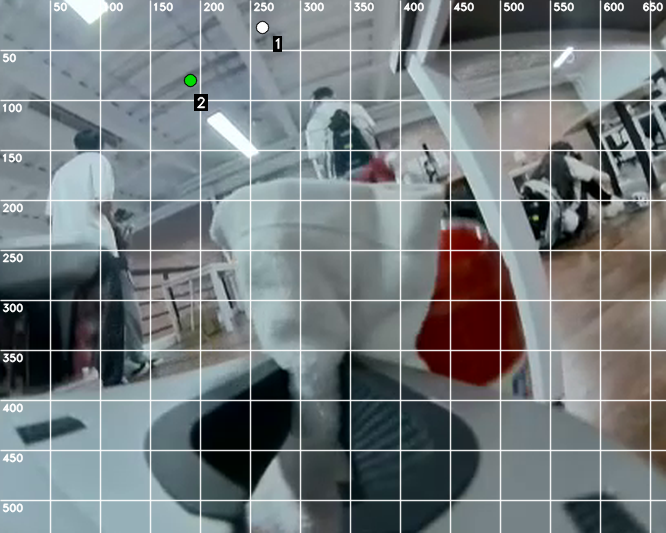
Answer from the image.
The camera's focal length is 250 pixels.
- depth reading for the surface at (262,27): 1.8 metres.
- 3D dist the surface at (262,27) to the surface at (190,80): 1.1 metres.
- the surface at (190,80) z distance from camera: 2.2 metres.
